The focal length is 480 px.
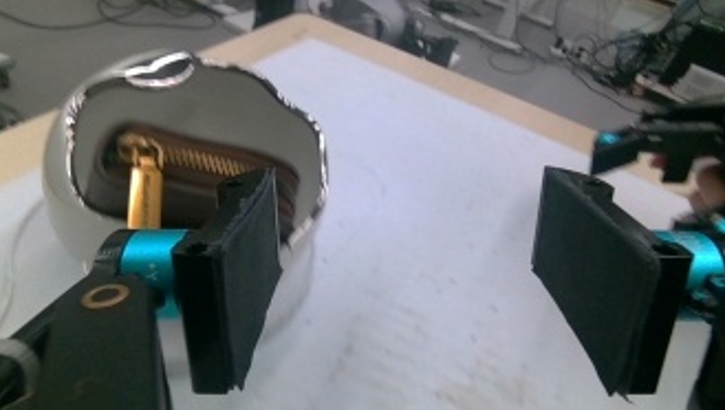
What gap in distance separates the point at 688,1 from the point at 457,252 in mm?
2875

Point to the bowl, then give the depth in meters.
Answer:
(73,188), 0.193 meters

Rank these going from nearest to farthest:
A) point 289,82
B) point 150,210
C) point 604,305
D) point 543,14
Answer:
point 604,305, point 150,210, point 289,82, point 543,14

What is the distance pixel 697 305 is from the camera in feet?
0.243

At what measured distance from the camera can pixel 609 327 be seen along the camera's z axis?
0.266 feet

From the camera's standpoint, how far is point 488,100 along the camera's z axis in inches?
23.23

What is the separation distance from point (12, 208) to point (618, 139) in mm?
394

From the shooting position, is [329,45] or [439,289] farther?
[329,45]

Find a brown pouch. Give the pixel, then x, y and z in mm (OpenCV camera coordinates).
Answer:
(188, 173), at (-63, -12, 173)

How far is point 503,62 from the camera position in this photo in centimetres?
242.2

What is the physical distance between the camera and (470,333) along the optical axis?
298 mm

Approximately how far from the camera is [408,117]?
48.7cm

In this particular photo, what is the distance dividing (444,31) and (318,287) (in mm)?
2492

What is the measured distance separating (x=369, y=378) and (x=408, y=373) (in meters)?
0.023

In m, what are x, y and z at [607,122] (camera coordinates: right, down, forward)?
(1.109, -0.376, 2.145)

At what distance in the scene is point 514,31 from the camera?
102.26 inches

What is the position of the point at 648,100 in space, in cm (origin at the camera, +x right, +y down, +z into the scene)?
(150.8, -55.2, 248.2)

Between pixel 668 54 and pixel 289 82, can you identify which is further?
pixel 668 54

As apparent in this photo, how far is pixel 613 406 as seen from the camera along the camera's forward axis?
0.279 meters
